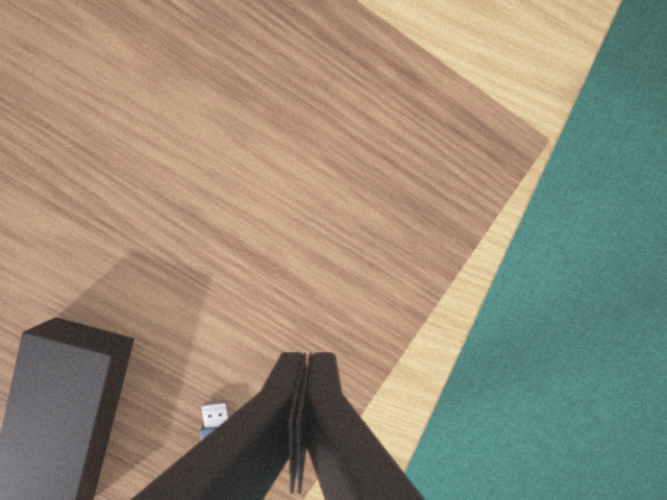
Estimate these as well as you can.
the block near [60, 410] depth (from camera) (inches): 6.7
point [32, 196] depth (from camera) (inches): 7.0
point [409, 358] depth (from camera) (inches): 7.8
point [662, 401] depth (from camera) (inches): 42.7
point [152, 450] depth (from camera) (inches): 7.8
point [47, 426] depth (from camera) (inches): 6.7
